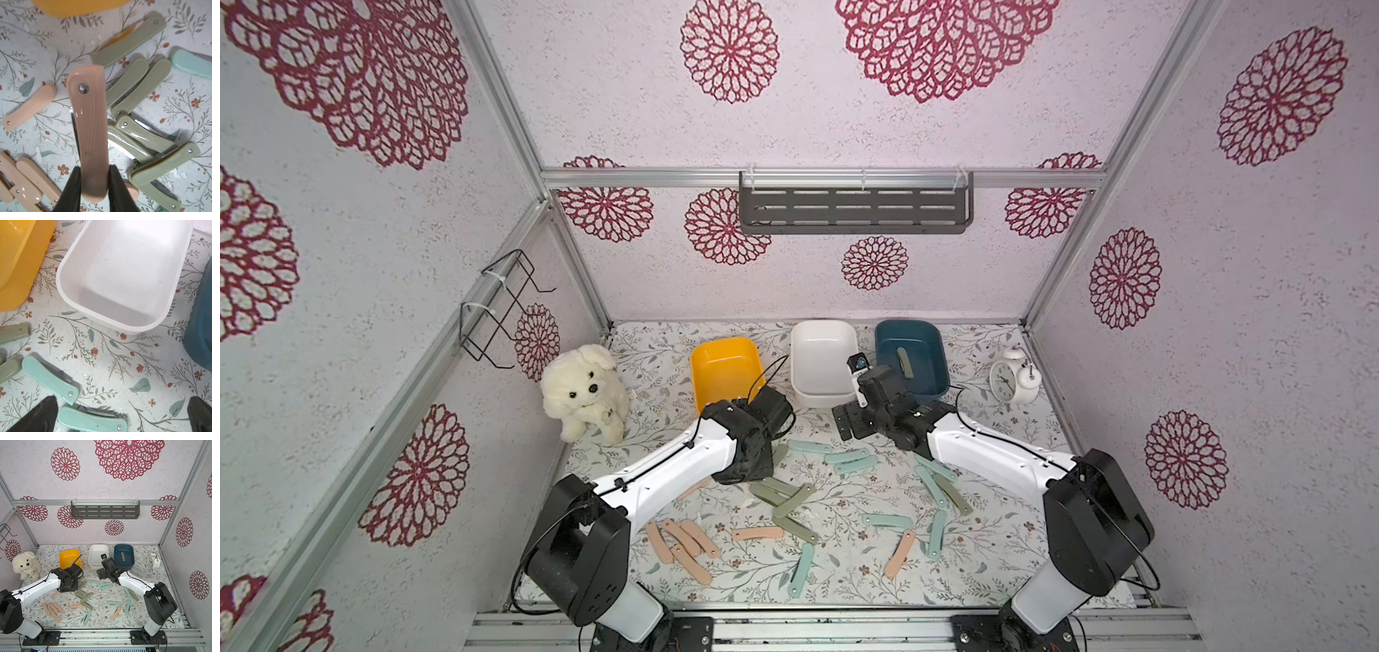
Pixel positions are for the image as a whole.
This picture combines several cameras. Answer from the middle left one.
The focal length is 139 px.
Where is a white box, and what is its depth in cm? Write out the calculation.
Location: (64, 276)
Endpoints: (71, 245), (179, 278)
Apparent size = √((179 − 71)² + (278 − 245)²) = 113 px
Actual size ≈ 16.6 cm
Distance = focal length × actual size / apparent size = 139 × 16.6 / 113 = 20.4 cm
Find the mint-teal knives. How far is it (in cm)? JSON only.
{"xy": [93, 422], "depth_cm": 19.5}
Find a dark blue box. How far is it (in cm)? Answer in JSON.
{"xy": [196, 333], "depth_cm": 18.3}
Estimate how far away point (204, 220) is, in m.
0.344
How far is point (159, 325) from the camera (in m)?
0.250
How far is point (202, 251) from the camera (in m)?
0.311
